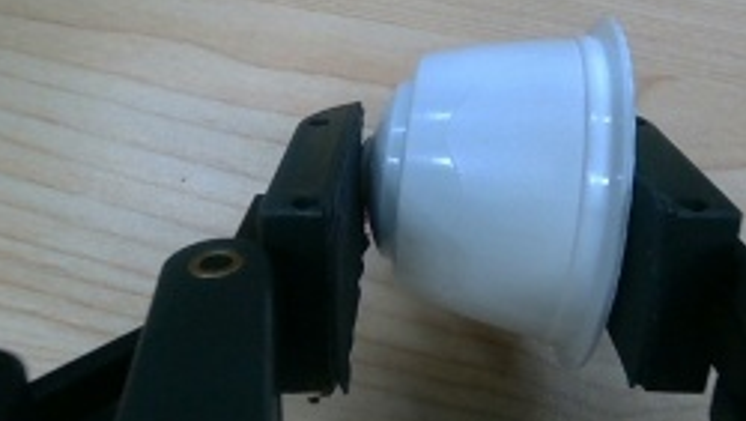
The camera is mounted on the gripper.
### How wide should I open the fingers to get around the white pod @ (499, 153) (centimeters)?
Roughly 3.3 centimeters.

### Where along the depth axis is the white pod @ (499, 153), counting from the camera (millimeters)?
Roughly 82 millimeters.

